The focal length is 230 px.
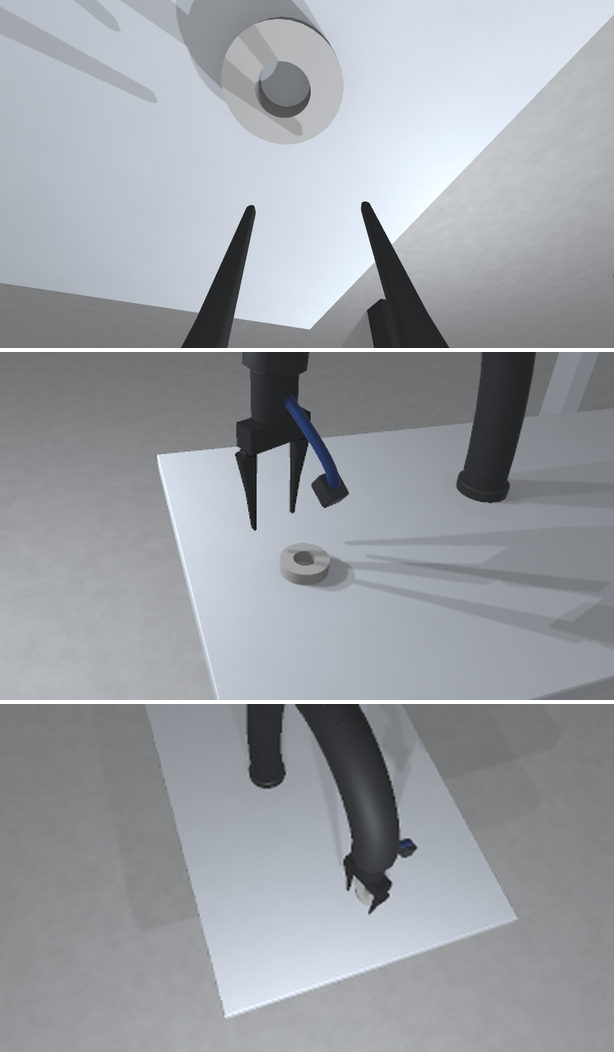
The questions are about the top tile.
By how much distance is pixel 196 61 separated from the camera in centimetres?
14.0

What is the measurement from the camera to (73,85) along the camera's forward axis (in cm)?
14.9

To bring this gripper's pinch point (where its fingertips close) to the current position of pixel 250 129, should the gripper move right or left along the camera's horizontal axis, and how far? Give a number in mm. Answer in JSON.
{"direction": "left", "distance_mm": 37}

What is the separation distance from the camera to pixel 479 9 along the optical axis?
0.124 m

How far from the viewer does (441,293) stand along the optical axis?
161.6 centimetres

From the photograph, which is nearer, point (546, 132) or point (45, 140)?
point (45, 140)

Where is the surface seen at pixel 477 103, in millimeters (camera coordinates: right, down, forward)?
(115, -48, 155)

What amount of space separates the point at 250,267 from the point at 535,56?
0.308 meters

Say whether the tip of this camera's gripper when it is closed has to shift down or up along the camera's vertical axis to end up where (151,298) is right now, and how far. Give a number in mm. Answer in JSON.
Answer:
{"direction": "down", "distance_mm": 158}

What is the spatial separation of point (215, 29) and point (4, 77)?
0.471 feet

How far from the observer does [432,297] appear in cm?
164.2

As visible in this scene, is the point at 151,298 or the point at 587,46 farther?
the point at 587,46

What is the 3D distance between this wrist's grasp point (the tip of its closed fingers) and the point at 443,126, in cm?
11.5

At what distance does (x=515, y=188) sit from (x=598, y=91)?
431 mm

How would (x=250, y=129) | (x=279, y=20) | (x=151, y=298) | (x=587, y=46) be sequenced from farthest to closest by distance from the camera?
(x=587, y=46)
(x=151, y=298)
(x=250, y=129)
(x=279, y=20)

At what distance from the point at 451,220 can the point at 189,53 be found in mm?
1325

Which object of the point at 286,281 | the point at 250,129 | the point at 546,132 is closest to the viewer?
the point at 250,129

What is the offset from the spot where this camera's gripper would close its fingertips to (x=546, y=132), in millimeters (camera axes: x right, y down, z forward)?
(898, -173, 728)

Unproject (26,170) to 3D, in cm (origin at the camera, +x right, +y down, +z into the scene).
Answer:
(-23.3, -0.3, 19.1)

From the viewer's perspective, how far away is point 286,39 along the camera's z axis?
0.116m

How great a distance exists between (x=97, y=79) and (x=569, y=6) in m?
0.278

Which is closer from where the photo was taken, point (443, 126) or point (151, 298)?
point (443, 126)

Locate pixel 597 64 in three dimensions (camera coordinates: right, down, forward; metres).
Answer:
(0.910, -0.343, 0.720)

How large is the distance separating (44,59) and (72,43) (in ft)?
0.080

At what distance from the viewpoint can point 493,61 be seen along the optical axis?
0.458 ft

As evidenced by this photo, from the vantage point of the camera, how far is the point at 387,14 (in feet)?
0.412

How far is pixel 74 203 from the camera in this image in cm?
21.4
